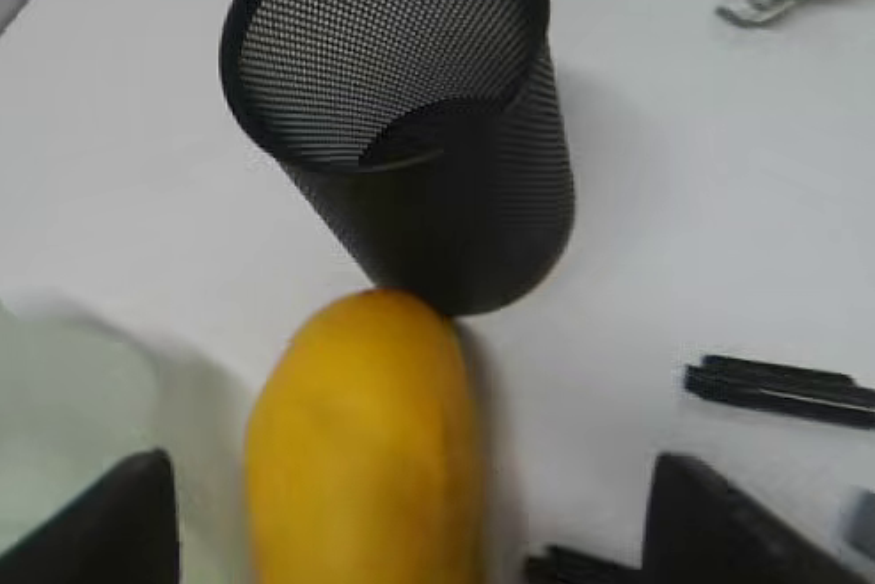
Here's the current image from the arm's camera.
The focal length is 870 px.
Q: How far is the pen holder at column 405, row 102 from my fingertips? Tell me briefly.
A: About 19.8 cm.
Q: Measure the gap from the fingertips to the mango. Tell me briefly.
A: 9.1 cm, roughly.
